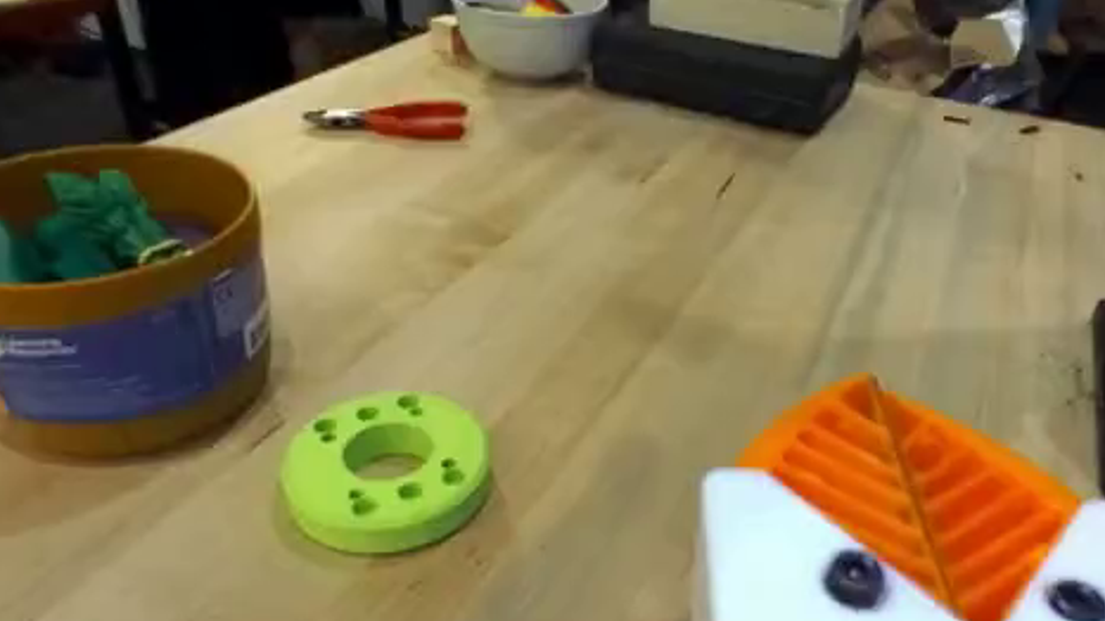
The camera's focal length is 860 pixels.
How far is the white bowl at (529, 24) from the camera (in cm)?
80.3
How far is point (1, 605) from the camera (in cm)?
32.6
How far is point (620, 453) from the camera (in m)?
0.422
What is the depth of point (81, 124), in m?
2.810
